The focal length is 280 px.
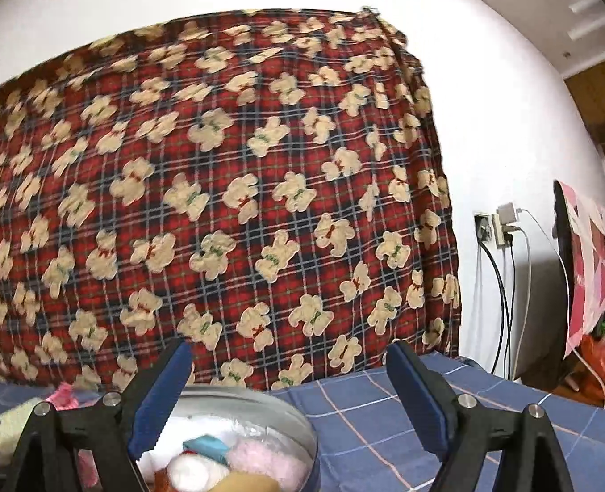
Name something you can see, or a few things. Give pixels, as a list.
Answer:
- round metal tin (307, 433)

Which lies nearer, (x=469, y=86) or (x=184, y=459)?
(x=184, y=459)

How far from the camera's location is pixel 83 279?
1.100 ft

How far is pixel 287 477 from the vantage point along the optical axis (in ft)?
0.437

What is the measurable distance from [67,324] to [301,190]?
474 millimetres

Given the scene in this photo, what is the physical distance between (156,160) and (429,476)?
0.548 m

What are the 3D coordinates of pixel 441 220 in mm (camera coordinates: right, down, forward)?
(284, -55, 510)

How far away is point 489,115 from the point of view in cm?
68.0

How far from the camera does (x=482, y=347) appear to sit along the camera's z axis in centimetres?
57.6

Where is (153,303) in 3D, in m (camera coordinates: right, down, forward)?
(-0.233, 0.087, 0.377)

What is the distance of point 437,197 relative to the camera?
1.688 ft

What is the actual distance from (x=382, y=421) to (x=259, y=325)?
24.6cm

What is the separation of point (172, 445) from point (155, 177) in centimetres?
38.4

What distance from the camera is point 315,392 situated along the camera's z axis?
40.1cm

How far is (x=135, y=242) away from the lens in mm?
373

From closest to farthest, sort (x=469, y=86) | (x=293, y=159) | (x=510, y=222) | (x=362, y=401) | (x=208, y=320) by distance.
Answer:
(x=362, y=401), (x=208, y=320), (x=293, y=159), (x=510, y=222), (x=469, y=86)

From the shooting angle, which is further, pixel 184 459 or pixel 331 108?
pixel 331 108

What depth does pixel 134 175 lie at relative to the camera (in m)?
0.370
